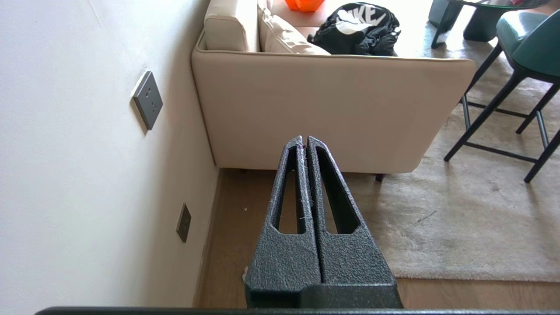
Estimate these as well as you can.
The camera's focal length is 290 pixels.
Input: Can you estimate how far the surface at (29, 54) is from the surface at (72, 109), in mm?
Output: About 77 millimetres
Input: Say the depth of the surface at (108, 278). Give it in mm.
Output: About 443 millimetres
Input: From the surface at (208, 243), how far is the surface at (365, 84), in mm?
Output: About 790 millimetres
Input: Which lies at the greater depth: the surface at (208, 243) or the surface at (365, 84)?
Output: The surface at (208, 243)
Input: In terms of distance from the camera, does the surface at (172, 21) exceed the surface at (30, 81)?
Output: Yes
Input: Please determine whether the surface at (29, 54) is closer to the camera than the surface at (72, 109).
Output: Yes
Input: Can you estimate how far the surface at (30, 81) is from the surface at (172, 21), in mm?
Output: About 454 millimetres
